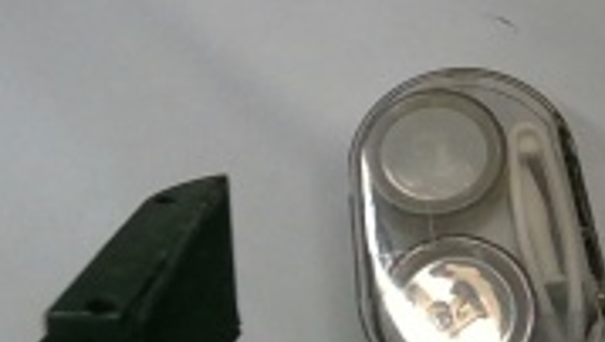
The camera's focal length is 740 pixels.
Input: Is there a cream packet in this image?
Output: no
